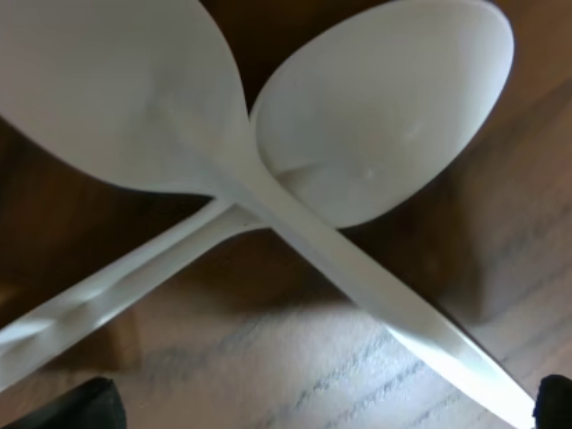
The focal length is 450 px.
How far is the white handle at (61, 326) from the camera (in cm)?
10.1
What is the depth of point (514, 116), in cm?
9.8
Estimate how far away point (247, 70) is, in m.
0.09
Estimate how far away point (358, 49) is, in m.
0.09
